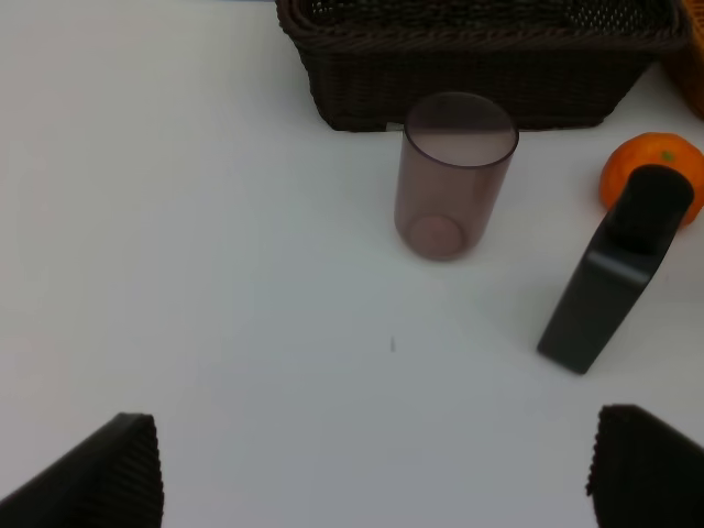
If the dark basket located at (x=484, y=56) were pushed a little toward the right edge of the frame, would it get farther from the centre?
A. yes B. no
A

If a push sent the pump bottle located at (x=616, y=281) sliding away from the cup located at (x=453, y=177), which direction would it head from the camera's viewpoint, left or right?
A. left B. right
B

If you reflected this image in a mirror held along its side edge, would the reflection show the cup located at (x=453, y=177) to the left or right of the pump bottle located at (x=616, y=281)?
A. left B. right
B

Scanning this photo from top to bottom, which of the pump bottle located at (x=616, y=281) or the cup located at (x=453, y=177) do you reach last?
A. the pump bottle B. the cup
A

